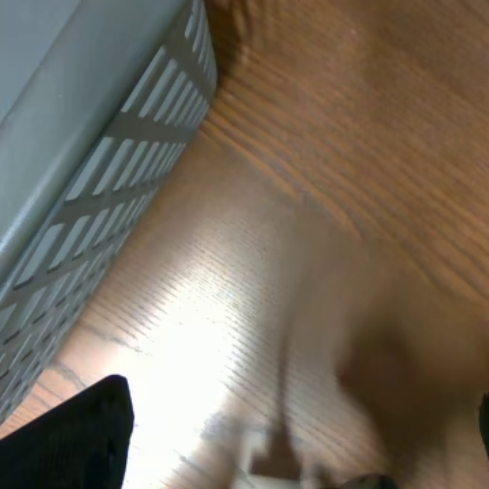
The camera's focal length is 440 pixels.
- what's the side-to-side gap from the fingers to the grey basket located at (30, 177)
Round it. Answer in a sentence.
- The side offset from the fingertips to the grey basket located at (30, 177) works out to 7cm to the left.
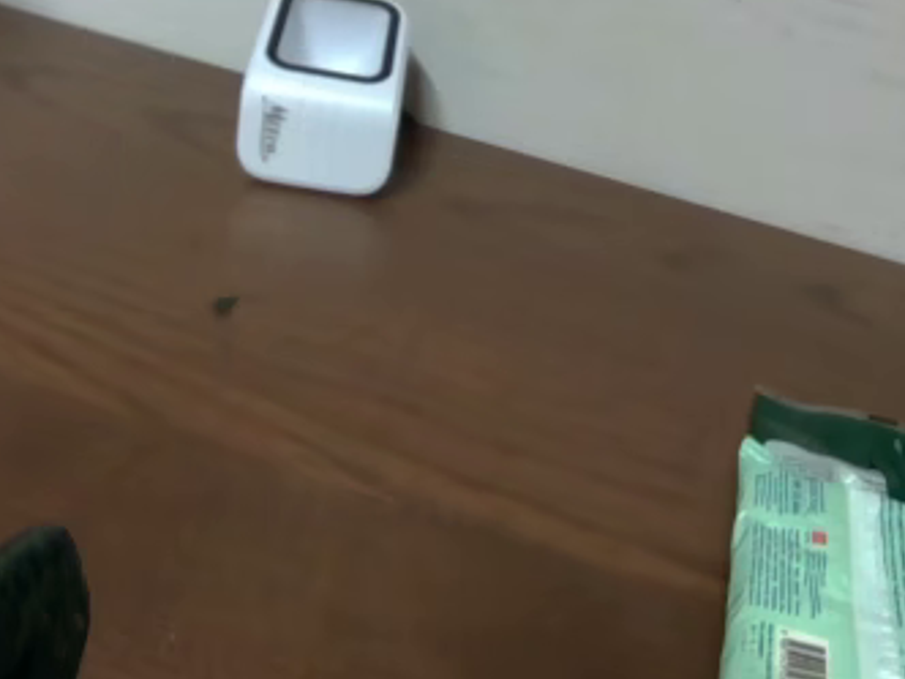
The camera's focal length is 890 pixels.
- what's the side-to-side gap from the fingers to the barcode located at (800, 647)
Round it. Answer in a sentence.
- The side offset from the fingertips to the barcode located at (800, 647) works out to 9cm to the right.
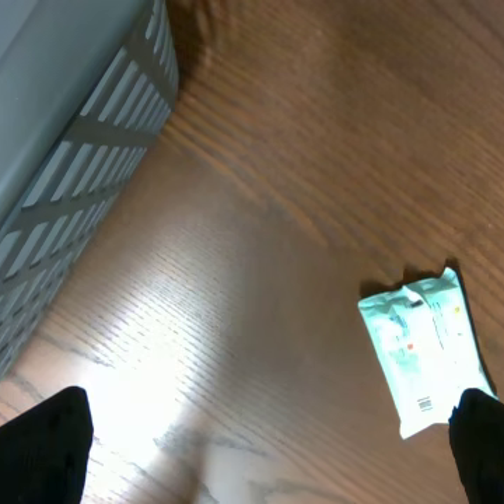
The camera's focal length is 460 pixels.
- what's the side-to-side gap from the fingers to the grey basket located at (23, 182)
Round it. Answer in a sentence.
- The side offset from the fingertips to the grey basket located at (23, 182) works out to 6cm to the left.
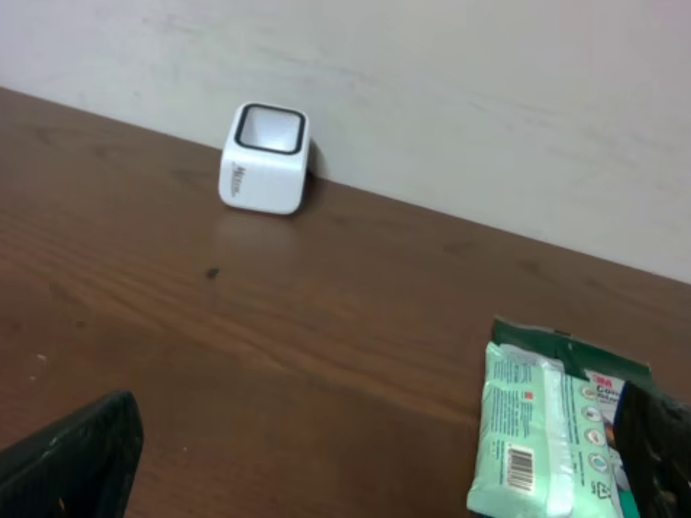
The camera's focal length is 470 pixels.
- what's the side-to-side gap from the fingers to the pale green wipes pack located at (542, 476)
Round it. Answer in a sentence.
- The side offset from the fingertips to the pale green wipes pack located at (542, 476) works out to 10cm to the right.
